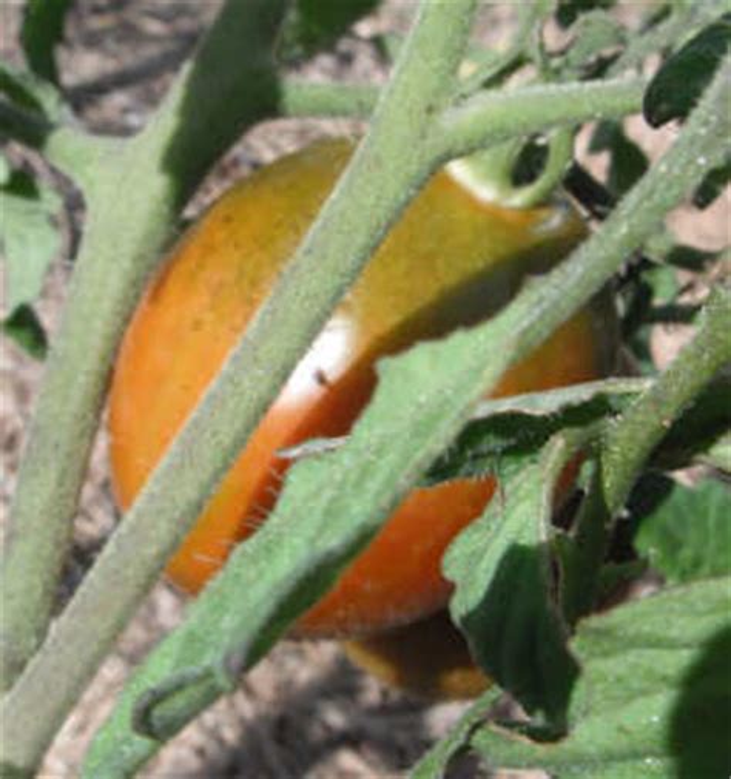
Operator: Along the viewing direction, how far away is the ripening orange tomato at pixel (336, 367)? Round it.
Robot: 37 centimeters.
Operator: If I'm looking through this camera, how far away is the surface at (663, 668)? Round it.
Robot: 27 centimeters.
Operator: How far from the camera would you say the surface at (643, 514) is? Round it.
Robot: 38 centimeters.
Operator: From where this photo was taken, how far away is the surface at (665, 253)? Round it.
Robot: 42 centimeters.
Operator: Report the depth value at the surface at (13, 664). Round it.
Robot: 36 centimeters.
